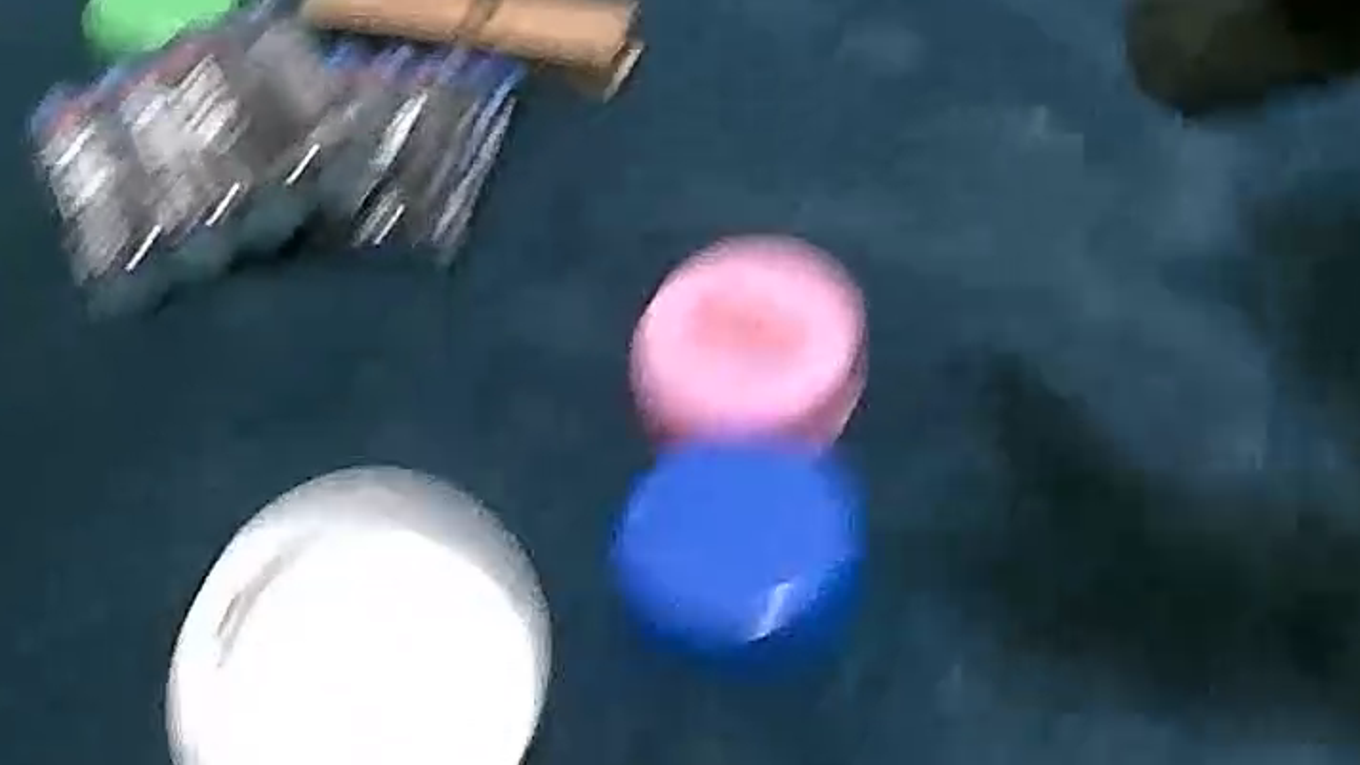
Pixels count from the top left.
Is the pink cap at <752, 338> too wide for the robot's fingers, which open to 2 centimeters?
yep

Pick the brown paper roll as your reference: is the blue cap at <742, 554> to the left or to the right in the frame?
right

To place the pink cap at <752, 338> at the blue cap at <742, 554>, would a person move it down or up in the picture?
down

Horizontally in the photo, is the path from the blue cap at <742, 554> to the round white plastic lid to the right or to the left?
left

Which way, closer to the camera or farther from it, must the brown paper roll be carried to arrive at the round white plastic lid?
closer

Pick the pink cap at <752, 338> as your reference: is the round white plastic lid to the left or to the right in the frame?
left

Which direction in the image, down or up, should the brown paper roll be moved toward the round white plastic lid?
down

